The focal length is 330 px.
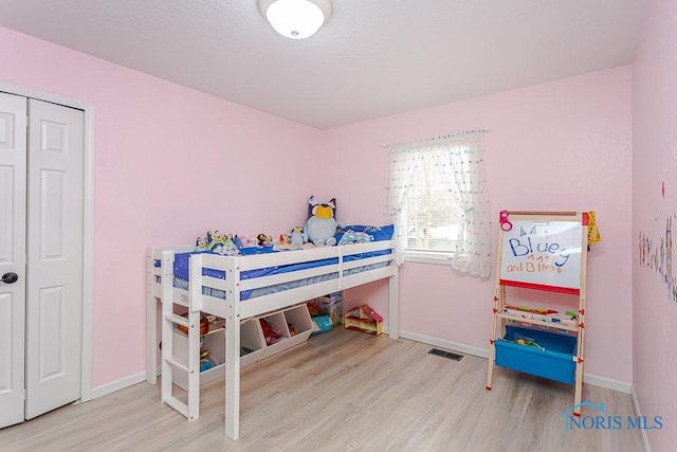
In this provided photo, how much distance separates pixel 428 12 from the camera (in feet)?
5.86

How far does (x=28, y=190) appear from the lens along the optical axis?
202 centimetres

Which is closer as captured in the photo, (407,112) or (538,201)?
(538,201)

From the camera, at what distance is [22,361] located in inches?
79.7

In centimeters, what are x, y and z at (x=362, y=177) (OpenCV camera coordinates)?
(27, -56, 382)

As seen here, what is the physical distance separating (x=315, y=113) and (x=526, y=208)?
2222 millimetres

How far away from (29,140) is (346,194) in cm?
278

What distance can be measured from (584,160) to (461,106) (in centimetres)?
111

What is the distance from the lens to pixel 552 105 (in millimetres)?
2666

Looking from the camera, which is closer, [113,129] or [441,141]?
[113,129]

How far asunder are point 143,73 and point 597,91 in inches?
135

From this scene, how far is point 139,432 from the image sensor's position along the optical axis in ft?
6.42

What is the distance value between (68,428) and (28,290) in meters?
0.87

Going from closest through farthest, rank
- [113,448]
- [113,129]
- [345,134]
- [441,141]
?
[113,448], [113,129], [441,141], [345,134]

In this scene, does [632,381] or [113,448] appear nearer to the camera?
[113,448]

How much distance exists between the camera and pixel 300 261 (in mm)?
2375

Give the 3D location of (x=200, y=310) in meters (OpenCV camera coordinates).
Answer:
(-0.90, 0.55, 2.15)

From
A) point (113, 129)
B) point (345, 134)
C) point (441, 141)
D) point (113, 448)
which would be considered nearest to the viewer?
point (113, 448)

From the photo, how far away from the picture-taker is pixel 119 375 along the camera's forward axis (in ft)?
7.99

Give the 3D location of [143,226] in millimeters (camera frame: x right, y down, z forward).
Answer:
(-1496, 0, 2539)

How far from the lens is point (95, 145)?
2.29m

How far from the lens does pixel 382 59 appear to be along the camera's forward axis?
2.33 meters

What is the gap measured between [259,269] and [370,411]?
1196 millimetres
